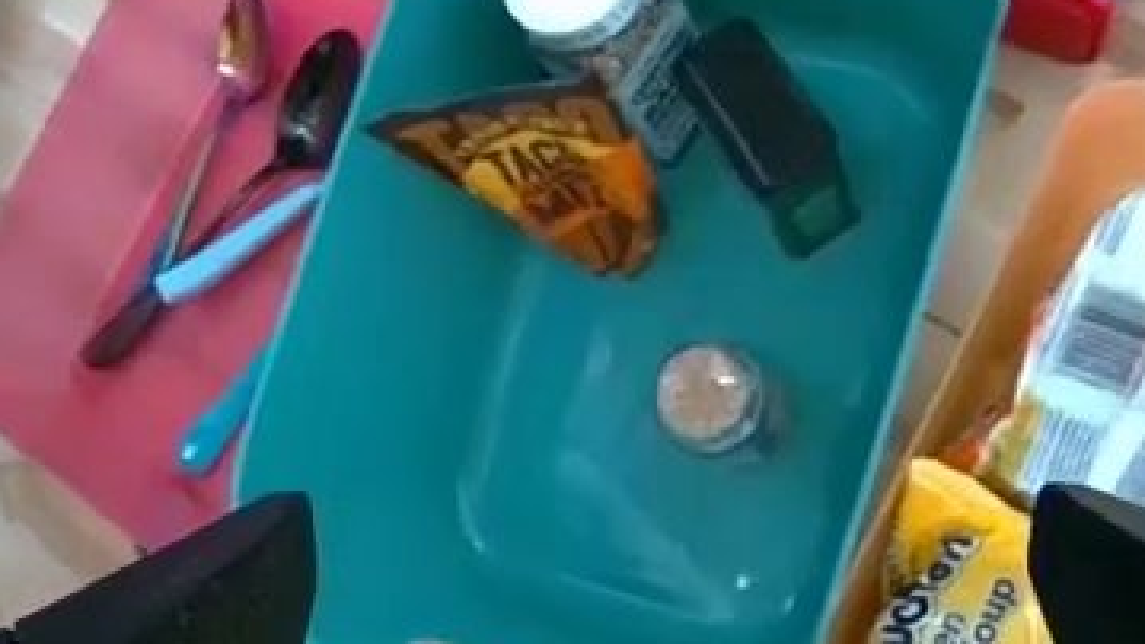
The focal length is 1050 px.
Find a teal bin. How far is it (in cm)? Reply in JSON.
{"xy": [582, 578], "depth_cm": 40.4}
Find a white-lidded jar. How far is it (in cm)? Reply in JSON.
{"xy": [601, 14], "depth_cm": 32.3}
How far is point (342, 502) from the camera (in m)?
0.372
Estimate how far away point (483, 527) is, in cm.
42.2
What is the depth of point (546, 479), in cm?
41.6
